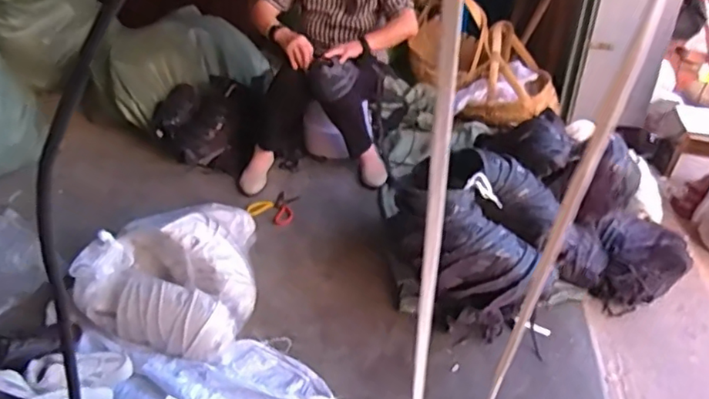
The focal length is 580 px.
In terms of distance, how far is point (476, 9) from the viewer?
233.6 cm

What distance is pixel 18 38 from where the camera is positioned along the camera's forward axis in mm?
2101

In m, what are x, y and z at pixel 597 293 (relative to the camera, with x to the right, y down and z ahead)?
(0.663, 0.257, 1.572)

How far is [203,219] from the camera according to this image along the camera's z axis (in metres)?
1.423

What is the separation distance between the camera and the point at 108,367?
1.242 meters

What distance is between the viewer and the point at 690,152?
207.6cm

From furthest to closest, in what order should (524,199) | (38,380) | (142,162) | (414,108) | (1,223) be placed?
(414,108)
(142,162)
(1,223)
(524,199)
(38,380)

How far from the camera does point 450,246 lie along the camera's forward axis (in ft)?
4.327

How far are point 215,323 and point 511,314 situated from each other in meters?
0.708

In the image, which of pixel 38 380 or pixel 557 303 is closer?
pixel 38 380

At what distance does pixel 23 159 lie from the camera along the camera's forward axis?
1.761 m

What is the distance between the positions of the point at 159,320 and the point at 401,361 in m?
0.564

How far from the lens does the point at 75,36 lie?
228.4cm

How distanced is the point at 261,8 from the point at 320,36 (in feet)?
0.710

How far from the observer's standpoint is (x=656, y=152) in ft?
7.067

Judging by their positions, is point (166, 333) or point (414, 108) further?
point (414, 108)

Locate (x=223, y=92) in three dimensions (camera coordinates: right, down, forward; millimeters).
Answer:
(-484, -398, 2135)

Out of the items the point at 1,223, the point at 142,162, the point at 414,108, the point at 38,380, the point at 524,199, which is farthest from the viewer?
the point at 414,108

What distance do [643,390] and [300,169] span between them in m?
1.233

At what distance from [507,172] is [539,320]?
1.281 feet

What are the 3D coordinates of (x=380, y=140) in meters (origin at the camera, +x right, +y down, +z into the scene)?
(0.094, -0.215, 2.105)

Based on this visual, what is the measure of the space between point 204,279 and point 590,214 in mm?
1026
